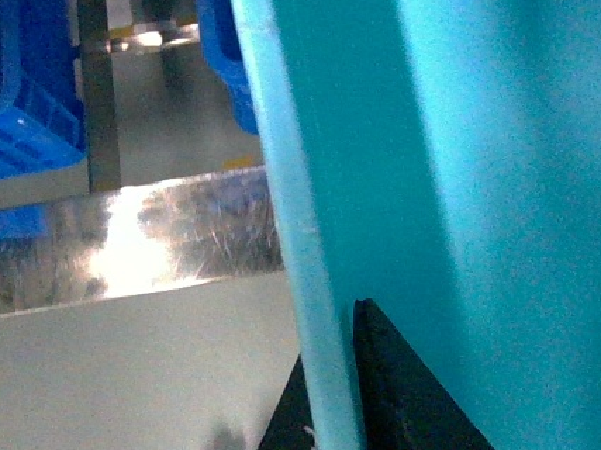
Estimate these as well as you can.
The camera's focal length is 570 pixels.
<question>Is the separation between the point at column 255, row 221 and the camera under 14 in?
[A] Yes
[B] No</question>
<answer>A</answer>
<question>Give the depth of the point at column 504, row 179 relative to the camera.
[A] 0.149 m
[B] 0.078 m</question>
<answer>A</answer>
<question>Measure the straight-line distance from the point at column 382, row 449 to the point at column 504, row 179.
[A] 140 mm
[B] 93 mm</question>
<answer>B</answer>
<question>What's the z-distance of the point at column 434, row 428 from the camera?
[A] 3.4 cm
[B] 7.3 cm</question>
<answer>B</answer>
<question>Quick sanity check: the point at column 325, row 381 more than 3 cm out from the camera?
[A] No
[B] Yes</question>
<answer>B</answer>
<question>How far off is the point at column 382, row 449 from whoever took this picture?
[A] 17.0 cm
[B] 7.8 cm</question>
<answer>B</answer>
